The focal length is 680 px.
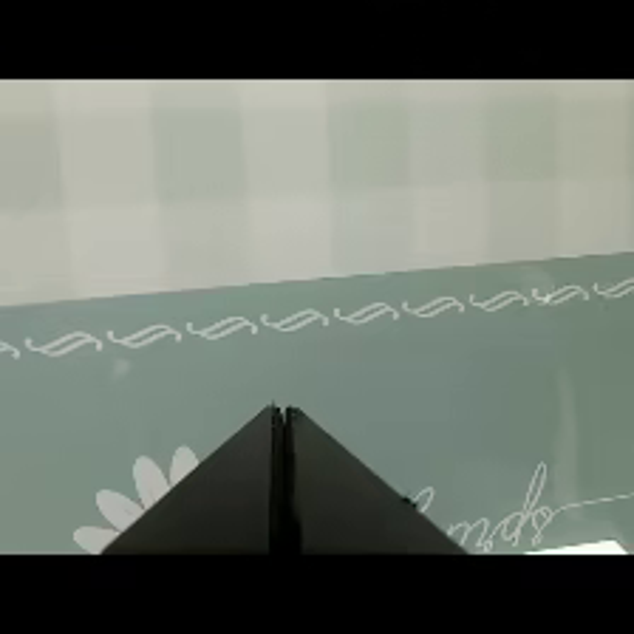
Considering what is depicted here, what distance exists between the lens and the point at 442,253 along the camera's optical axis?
1.088 feet

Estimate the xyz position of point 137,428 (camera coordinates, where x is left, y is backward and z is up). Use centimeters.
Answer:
(7.2, -30.9, -4.6)

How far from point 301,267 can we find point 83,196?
101 mm

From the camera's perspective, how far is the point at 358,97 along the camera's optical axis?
1.023 ft

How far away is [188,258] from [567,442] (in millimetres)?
222

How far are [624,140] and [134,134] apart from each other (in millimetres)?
241

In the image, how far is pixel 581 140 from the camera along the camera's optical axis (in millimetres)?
339

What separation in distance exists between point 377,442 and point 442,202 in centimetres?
12.2

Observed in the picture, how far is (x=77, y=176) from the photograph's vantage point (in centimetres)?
29.0

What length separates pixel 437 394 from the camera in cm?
34.1

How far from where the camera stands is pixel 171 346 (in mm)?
308

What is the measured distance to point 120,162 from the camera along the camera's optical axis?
0.961 feet

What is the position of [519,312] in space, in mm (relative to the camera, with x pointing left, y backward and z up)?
(-114, -345, 8)

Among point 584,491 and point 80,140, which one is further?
point 584,491

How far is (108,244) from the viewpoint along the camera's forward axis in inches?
11.67

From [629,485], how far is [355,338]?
7.18 inches

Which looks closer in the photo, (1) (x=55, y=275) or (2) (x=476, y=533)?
(1) (x=55, y=275)

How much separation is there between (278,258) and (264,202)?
0.027 metres

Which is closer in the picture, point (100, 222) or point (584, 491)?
point (100, 222)

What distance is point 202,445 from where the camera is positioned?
317 millimetres

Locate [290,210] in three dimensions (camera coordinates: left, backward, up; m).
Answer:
(0.003, -0.312, 0.054)
